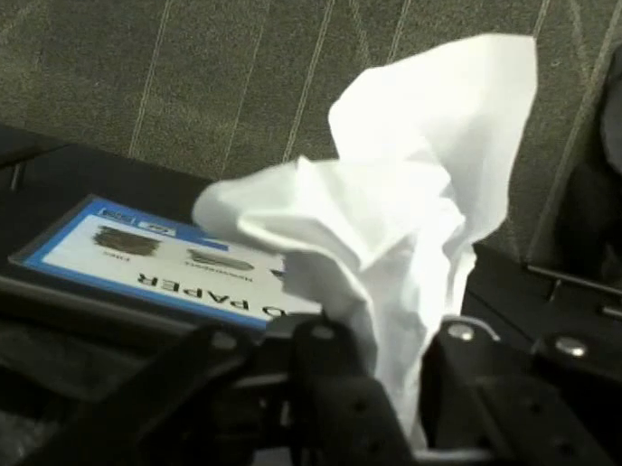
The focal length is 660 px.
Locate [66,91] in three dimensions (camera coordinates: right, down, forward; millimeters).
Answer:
(-355, -206, 926)

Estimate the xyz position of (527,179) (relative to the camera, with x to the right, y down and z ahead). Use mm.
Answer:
(327, -83, 1055)

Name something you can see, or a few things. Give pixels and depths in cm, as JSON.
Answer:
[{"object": "white wad", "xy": [419, 155], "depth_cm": 14.9}, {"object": "pale sign", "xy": [164, 263], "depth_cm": 42.8}]

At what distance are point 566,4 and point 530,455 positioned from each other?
1042mm

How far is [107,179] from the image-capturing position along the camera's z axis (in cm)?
66.6

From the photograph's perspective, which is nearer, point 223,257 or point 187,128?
point 223,257

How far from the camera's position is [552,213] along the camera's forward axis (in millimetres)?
1072

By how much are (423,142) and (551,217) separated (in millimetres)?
986

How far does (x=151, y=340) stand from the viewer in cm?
33.0

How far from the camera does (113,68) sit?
929 millimetres

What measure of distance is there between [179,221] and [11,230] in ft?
0.625

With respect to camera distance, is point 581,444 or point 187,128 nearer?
point 581,444

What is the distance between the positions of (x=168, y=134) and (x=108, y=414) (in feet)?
2.937

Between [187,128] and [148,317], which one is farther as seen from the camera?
[187,128]

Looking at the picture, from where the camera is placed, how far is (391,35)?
979mm

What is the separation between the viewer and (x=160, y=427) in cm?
9.7

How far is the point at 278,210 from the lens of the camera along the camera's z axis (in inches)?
5.44

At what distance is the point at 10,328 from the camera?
1.065ft
